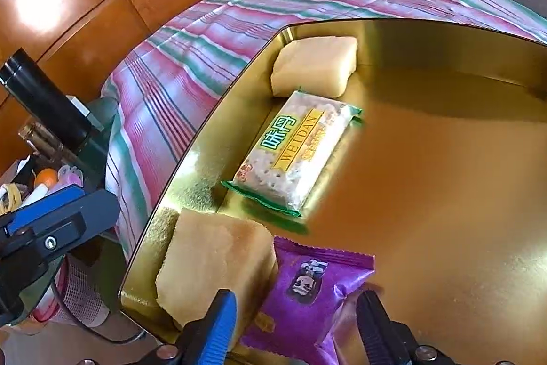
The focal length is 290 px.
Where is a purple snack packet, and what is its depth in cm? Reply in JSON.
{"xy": [311, 305], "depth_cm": 12.4}
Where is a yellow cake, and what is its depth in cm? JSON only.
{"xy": [316, 64], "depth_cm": 20.9}
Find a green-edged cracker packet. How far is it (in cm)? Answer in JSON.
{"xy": [292, 154], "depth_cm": 18.6}
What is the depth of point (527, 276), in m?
0.12
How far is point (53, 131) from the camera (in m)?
0.33
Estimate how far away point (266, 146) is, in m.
0.19
